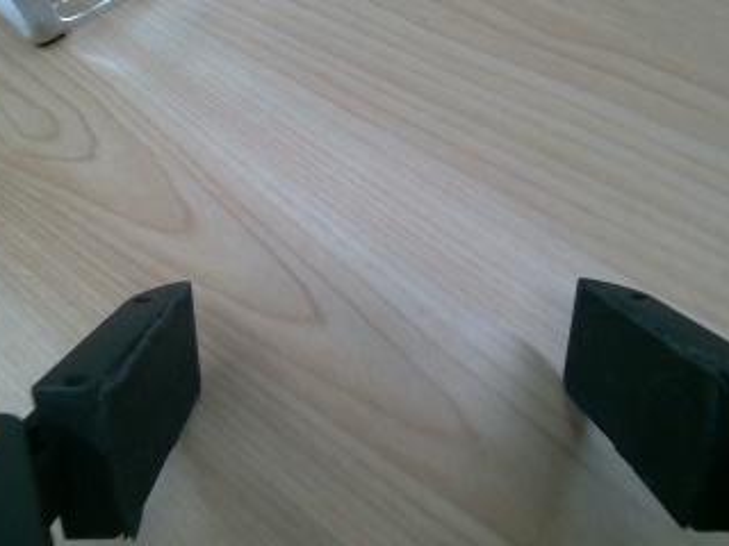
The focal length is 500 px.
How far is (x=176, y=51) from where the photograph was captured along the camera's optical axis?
147 millimetres

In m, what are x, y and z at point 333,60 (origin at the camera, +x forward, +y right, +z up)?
(0.149, -0.009, 0.064)

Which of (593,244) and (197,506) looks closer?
(197,506)

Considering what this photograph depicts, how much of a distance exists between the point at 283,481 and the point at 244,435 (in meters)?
0.012

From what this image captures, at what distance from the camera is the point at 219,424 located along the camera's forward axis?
97mm

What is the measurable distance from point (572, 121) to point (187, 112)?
0.108 m

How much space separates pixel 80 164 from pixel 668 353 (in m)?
0.134

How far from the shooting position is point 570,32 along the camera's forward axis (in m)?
0.161

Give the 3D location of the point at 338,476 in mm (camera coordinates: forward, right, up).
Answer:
(94, -5, -39)

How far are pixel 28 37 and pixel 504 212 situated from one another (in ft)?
0.482

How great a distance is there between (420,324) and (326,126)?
0.204 ft

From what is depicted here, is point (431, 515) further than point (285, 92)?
No

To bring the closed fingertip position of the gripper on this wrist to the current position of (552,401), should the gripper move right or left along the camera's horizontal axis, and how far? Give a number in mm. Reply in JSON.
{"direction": "right", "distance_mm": 36}

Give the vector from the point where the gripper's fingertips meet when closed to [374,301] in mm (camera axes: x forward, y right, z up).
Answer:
(-1, -1, 2)

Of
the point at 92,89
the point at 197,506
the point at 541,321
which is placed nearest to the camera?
the point at 197,506

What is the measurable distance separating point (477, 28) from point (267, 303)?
11.4 cm

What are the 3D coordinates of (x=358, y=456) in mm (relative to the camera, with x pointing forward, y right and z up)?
(96, -1, -36)

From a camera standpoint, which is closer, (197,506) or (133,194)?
(197,506)

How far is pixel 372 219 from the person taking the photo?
0.122m

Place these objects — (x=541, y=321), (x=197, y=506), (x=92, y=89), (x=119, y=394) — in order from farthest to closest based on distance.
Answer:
(x=92, y=89)
(x=541, y=321)
(x=197, y=506)
(x=119, y=394)

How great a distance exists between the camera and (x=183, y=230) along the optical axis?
0.385ft

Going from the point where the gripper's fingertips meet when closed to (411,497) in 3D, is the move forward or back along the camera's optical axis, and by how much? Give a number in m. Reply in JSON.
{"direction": "back", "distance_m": 0.019}

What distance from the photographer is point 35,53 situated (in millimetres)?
143

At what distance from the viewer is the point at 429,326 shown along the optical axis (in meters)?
0.110

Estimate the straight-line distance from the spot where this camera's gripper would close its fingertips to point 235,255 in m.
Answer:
0.036

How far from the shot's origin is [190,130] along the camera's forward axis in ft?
0.435

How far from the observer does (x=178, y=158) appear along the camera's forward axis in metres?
0.128
